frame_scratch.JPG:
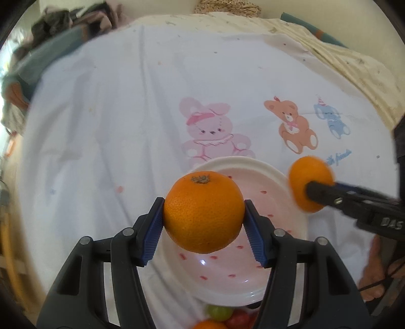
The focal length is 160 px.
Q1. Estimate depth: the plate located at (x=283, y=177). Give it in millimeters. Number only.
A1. 207

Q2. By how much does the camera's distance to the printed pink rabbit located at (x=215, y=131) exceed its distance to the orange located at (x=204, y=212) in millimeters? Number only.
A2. 167

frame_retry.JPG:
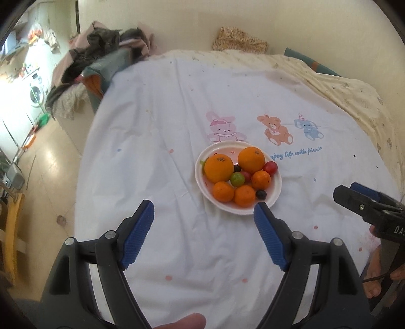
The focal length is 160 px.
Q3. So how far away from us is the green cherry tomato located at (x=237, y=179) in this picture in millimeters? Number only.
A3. 304

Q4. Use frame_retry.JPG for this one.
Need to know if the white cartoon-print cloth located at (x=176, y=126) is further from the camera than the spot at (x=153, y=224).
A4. Yes

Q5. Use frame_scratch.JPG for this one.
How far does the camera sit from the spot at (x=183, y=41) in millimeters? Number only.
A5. 398

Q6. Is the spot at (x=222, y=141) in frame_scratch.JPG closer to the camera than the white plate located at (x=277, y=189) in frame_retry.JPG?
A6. Yes

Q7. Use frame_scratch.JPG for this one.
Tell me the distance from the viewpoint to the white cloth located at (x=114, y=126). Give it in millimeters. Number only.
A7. 229

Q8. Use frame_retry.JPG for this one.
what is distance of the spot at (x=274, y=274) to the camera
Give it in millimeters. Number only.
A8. 203

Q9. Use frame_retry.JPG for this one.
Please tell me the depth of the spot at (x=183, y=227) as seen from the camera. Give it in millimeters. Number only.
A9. 254

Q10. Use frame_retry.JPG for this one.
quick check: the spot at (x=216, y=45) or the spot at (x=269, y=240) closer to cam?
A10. spot at (x=269, y=240)

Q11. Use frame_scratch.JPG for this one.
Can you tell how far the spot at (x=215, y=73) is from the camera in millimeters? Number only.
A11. 319

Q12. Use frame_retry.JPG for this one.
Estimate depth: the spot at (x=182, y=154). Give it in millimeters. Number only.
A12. 365

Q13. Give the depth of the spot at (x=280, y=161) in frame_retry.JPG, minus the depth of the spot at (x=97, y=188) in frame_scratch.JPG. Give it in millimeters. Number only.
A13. 198

